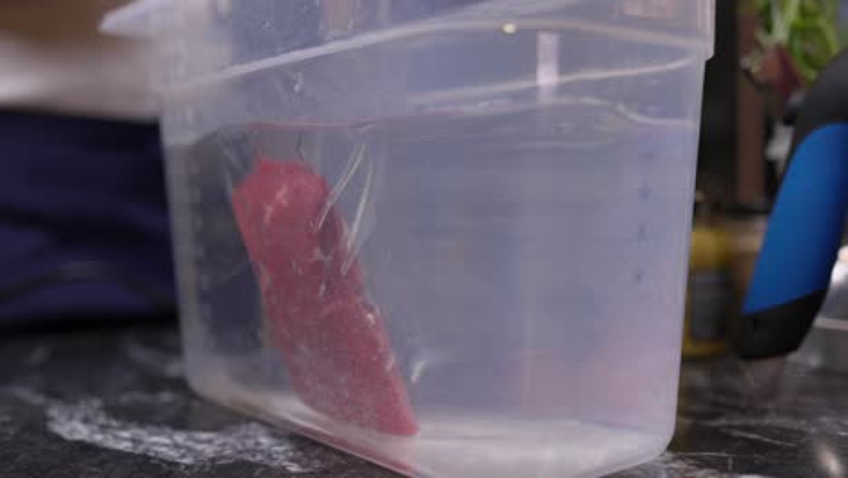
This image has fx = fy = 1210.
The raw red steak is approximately 50 mm in width.
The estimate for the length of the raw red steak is 145 mm.
